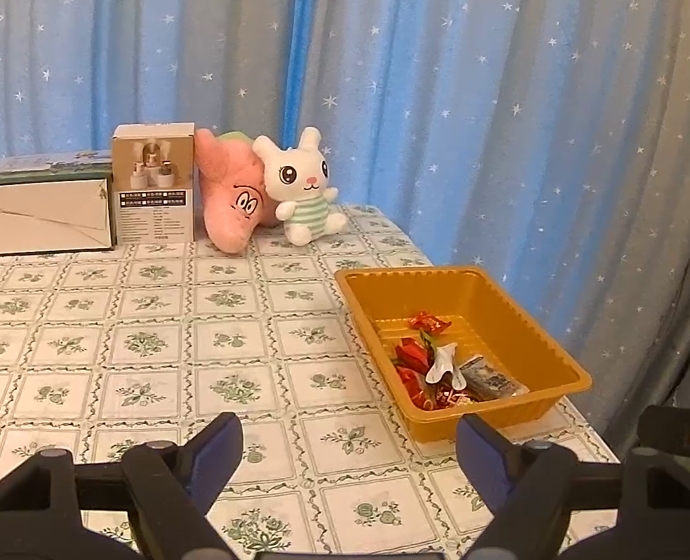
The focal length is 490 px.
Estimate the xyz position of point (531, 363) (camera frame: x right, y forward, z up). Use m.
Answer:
(0.212, 0.522, -0.093)

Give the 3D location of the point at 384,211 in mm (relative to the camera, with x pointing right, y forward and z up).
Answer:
(89, 1086, 153)

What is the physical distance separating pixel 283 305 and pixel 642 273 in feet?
3.201

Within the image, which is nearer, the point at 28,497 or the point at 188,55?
the point at 28,497

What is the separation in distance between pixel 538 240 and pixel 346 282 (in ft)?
2.405

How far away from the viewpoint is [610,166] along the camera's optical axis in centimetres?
103.6

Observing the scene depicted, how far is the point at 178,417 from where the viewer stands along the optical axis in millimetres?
437

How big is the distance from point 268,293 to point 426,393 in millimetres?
276

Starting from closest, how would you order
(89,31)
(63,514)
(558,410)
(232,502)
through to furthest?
1. (63,514)
2. (232,502)
3. (558,410)
4. (89,31)

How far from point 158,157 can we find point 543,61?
0.771m

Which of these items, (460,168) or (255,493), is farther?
(460,168)

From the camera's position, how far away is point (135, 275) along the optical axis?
2.155ft

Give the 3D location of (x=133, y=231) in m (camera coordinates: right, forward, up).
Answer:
(-0.342, 0.738, 0.081)

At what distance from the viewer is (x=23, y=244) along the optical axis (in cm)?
66.2

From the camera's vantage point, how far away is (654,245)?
3.491ft

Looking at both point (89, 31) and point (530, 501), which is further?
point (89, 31)

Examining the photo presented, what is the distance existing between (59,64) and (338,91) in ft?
2.030

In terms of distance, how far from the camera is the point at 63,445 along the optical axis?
37.6cm

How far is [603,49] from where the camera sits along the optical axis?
0.892 m

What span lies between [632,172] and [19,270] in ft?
4.285

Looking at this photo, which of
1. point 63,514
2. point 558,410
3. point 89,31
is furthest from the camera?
point 89,31

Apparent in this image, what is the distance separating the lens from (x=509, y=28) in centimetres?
88.5

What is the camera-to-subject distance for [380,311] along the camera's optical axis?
24.53 inches
